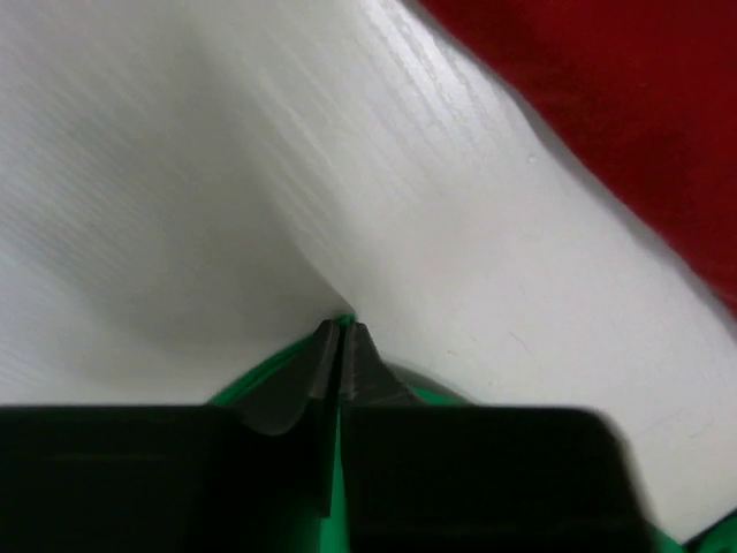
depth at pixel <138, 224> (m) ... 0.120
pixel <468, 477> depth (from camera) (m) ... 0.031
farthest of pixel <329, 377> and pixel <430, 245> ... pixel <430, 245>
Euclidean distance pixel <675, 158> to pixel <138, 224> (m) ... 0.144
